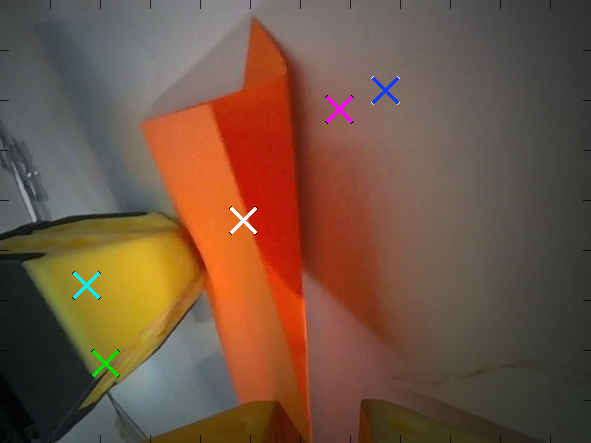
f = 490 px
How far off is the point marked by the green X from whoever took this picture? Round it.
12 cm
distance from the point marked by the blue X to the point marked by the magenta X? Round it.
1 cm
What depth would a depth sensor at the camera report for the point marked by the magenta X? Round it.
8 cm
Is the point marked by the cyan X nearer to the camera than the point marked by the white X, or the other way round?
The point marked by the white X
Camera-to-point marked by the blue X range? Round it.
7 cm
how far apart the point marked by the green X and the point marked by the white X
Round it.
6 cm
